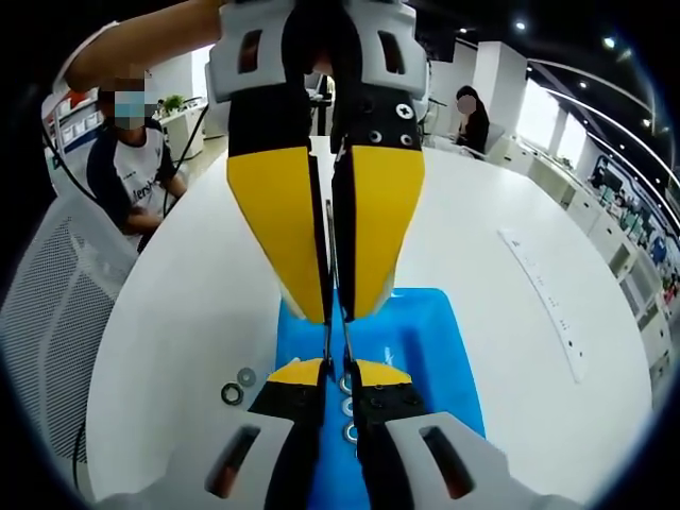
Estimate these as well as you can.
Query: Distance of pixel column 461, row 417 relative to pixel column 397, row 410?
Options: 22 mm | 88 mm | 35 mm | 56 mm
Result: 88 mm
Query: Distance of pixel column 497, row 100 relative to pixel column 480, row 338?
Options: 4250 mm | 2979 mm
Result: 4250 mm
Query: Distance of pixel column 361, row 417 relative to pixel column 238, row 215?
Options: 143 mm | 303 mm
Result: 303 mm
Query: Is it more than 100 mm from the camera to pixel column 483, row 278?
Options: No | Yes
Result: Yes
